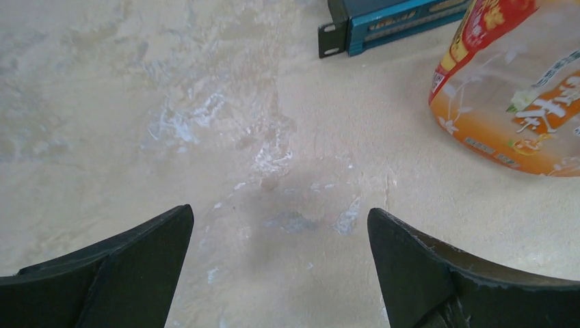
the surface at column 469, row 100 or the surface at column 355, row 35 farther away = surface at column 355, row 35
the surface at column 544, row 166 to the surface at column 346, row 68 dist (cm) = 14
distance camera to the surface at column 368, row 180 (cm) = 21
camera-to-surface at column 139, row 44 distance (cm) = 25
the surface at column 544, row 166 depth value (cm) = 17
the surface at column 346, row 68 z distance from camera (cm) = 22
